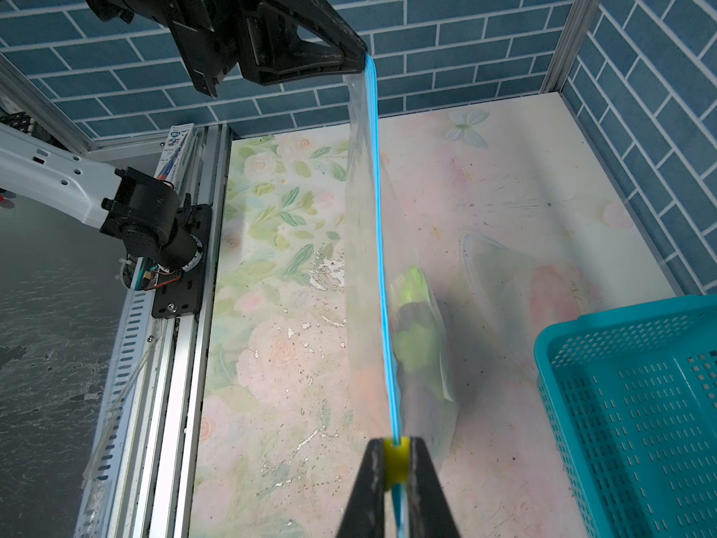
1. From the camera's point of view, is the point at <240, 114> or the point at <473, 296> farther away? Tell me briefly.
The point at <240, 114>, by depth.
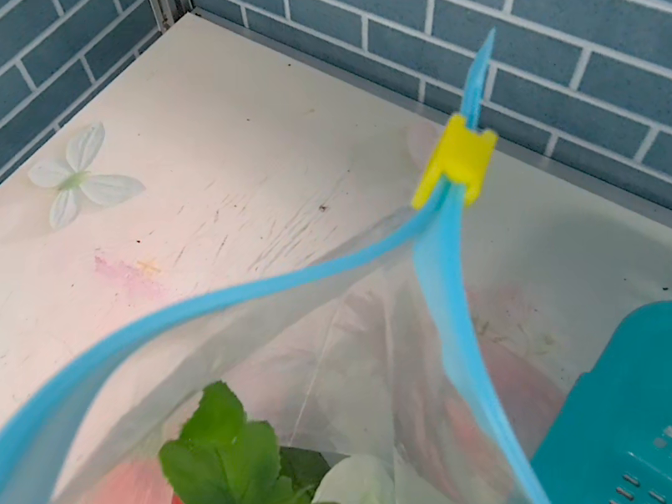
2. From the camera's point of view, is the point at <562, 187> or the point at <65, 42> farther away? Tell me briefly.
The point at <65, 42>, by depth.
